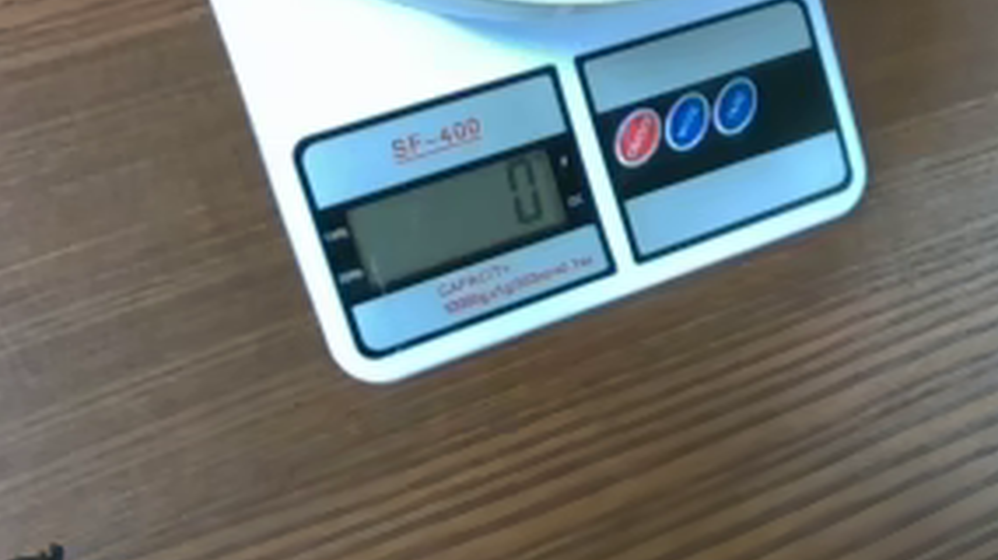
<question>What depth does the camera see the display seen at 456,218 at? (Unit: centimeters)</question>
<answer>28.1</answer>
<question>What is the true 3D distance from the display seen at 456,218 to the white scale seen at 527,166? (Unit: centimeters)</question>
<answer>2.2</answer>
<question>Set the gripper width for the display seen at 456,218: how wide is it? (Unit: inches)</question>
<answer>0.8</answer>
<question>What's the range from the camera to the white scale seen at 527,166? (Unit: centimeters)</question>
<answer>28.7</answer>
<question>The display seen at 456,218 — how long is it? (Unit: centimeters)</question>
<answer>5.2</answer>
